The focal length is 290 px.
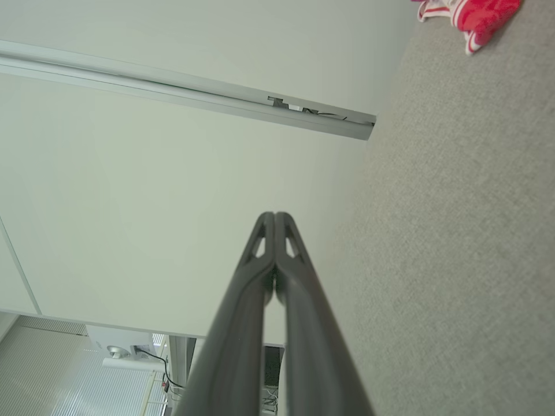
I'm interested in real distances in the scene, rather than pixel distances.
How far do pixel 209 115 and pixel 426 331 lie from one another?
1.997 feet

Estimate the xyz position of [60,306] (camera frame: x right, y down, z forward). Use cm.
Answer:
(-87.2, 39.6, 112.0)

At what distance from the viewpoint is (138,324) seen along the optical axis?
116.5 centimetres

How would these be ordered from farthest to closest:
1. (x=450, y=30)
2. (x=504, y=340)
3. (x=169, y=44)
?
(x=169, y=44)
(x=450, y=30)
(x=504, y=340)

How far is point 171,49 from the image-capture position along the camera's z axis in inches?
22.69

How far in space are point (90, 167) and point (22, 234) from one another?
0.400 m

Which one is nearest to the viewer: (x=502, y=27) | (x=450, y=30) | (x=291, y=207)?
(x=502, y=27)

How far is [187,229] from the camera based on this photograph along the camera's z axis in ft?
2.831

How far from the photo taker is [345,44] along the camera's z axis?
0.570 m

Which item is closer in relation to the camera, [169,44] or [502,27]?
[502,27]

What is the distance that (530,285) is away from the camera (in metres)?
0.141

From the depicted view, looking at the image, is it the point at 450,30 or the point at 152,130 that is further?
the point at 152,130

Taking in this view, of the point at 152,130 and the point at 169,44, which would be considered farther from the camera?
the point at 152,130

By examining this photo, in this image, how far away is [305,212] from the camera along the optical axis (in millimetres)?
827

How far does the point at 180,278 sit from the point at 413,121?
0.928 meters

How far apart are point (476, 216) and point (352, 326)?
0.656ft

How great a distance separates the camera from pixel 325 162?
728 millimetres

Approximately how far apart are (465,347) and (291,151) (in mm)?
591

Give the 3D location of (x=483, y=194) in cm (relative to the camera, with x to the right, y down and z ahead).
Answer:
(13.0, -0.9, 17.6)

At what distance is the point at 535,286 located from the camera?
0.139 metres

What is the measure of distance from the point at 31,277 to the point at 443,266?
4.325 feet

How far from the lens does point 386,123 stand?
343 millimetres

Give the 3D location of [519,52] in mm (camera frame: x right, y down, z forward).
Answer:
(146, -94, 164)
